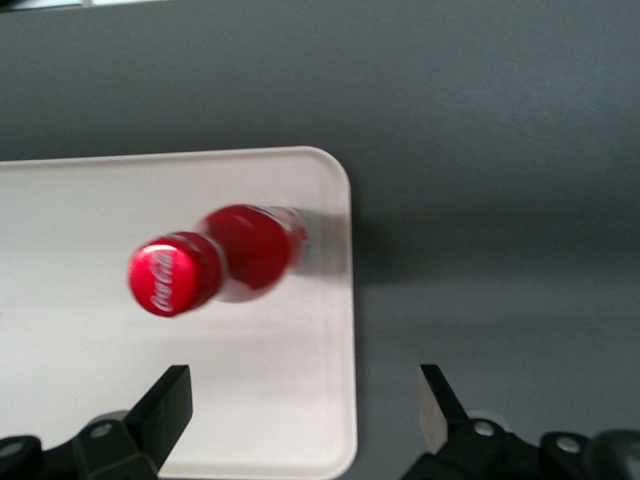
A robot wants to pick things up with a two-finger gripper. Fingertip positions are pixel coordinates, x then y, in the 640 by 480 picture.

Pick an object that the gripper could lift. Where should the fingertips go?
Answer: [[181, 207], [222, 324]]

